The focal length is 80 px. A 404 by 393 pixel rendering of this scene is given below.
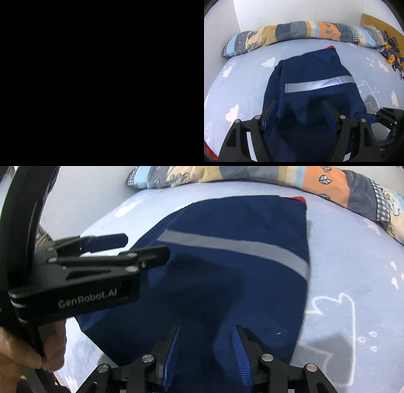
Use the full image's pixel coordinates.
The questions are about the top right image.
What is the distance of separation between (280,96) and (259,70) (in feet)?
0.735

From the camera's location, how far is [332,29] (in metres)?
0.436

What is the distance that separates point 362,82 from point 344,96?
0.504 ft

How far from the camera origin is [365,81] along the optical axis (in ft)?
0.734

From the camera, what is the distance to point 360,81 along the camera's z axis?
0.229m

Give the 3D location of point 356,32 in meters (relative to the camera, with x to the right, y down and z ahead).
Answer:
(0.472, -0.410, 0.408)

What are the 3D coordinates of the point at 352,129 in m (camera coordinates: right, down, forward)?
(0.056, 0.050, 0.055)

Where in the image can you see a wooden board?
[379, 23]

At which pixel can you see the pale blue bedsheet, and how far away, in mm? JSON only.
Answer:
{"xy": [241, 79], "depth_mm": 291}

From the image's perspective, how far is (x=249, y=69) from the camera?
0.336 meters

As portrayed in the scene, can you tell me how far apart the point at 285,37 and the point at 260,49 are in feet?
0.658

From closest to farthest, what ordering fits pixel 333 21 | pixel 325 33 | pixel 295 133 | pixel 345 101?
1. pixel 295 133
2. pixel 345 101
3. pixel 325 33
4. pixel 333 21

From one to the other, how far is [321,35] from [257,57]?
0.465 meters

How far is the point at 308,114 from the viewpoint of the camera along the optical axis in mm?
140

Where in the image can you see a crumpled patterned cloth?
(391,54)

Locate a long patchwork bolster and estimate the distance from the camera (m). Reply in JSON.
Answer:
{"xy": [298, 31], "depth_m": 0.442}

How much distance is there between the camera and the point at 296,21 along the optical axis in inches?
30.10

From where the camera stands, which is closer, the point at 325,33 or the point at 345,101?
the point at 345,101

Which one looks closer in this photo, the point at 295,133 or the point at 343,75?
the point at 295,133

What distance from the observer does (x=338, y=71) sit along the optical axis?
0.662 feet

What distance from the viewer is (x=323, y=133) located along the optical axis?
0.373 feet
